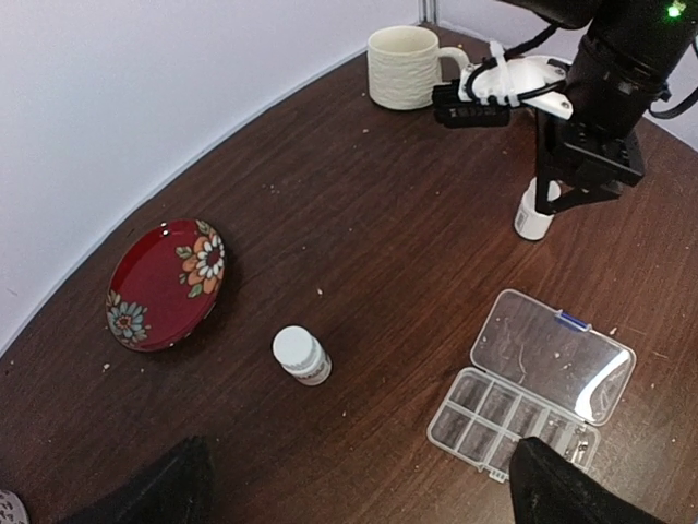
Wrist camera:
Q1. Tell me the x, y and z of the small white bottle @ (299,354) as seen from the camera, in cm, with x right, y down, z forward.
A1. (-4.1, 5.6, 24.8)

